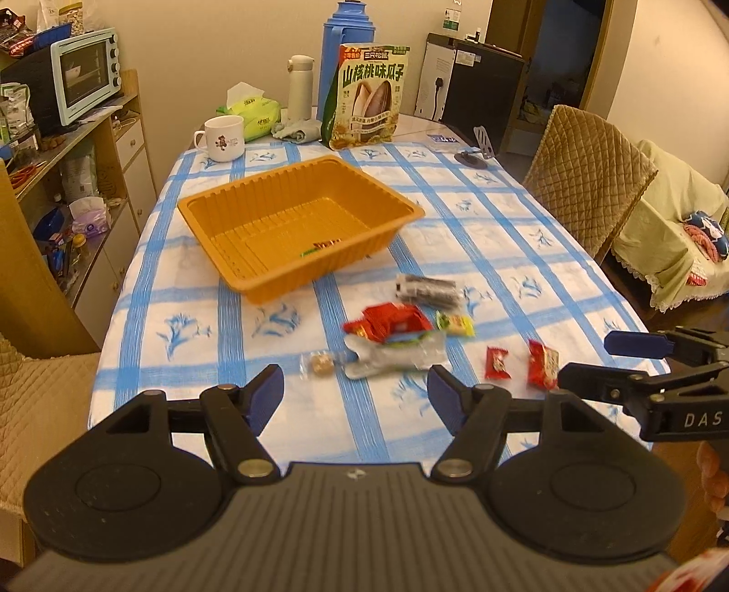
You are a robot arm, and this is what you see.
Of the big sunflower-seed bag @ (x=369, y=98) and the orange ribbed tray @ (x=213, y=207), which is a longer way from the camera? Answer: big sunflower-seed bag
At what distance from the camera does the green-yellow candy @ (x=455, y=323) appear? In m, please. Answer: 0.376
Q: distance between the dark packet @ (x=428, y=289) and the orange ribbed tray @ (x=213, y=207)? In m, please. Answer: 0.310
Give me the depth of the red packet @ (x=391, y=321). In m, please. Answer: 0.355
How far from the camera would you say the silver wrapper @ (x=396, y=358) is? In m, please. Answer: 0.328
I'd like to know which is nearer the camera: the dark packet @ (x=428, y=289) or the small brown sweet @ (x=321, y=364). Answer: small brown sweet
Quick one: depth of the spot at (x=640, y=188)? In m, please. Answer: 0.696
